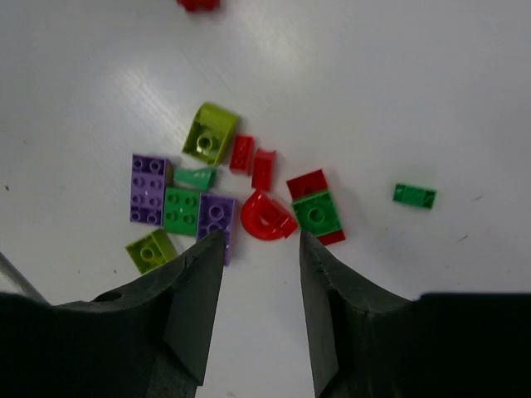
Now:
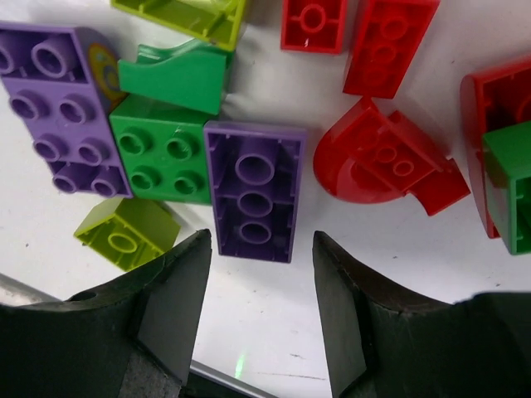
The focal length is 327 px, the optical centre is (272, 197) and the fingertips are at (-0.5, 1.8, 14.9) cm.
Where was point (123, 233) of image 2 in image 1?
[150, 247]
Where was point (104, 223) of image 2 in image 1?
[143, 239]
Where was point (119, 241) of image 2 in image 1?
[145, 253]
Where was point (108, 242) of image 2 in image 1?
[140, 253]
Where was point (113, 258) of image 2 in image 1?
[139, 264]
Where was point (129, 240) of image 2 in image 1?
[151, 252]
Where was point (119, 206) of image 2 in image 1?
[154, 231]
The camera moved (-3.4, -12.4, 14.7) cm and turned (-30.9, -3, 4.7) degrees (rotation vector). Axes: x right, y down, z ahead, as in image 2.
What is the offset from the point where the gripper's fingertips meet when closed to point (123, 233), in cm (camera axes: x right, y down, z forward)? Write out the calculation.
Same point in image 1: (150, 247)
Lens distortion: small
With the camera's turn undone = (150, 247) rotated by (30.9, 3, -4.7) degrees = (160, 75)
Parallax in y = 75 − 233 = -158 px
Pixels from centre = 75 − 197 = -122 px
Depth = (focal length × move down − pixels from centre × move ahead) / parallax = (327 × (-12.4) − (-122) × 14.7) / (-158) = (-4054.8 − (-1793.4)) / (-158) = -2261.4 / (-158) = 14.3 cm
Right of the camera = (x − centre x) × depth / focal length = (123 − 272) × 14.3 / 327 = -6.5 cm
Down from the camera = (y − centre y) × depth / focal length = (233 − 197) × 14.3 / 327 = 1.6 cm
From the fingertips = (right, down, depth) − fingertips = (-6.5, 1.6, 14.3) − (-0.5, 1.8, 14.9) = (-6.0, -0.2, -0.6) cm
Between the fingers? no
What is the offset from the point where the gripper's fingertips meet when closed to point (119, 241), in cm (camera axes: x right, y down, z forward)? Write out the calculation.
Same point in image 1: (145, 253)
Lens distortion: small
With the camera's turn undone = (145, 253) rotated by (30.9, 3, -4.7) degrees = (157, 81)
Parallax in y = 81 − 241 = -160 px
Pixels from centre = 81 − 197 = -116 px
Depth = (focal length × move down − pixels from centre × move ahead) / parallax = (327 × (-12.4) − (-116) × 14.7) / (-160) = (-4054.8 − (-1705.2)) / (-160) = -2349.6 / (-160) = 14.7 cm
Right of the camera = (x − centre x) × depth / focal length = (119 − 272) × 14.7 / 327 = -6.9 cm
Down from the camera = (y − centre y) × depth / focal length = (241 − 197) × 14.7 / 327 = 2.0 cm
From the fingertips = (right, down, depth) − fingertips = (-6.9, 2.0, 14.7) − (-0.5, 1.8, 14.9) = (-6.4, 0.2, -0.2) cm
Between the fingers? no
